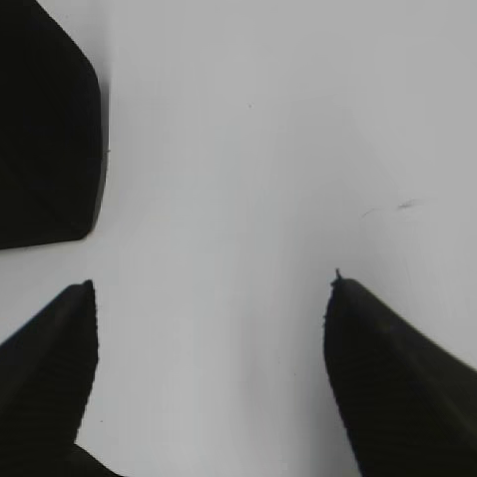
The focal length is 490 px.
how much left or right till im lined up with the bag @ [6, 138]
left by 11.8 centimeters
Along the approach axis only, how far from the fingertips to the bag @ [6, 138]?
18.9 centimeters
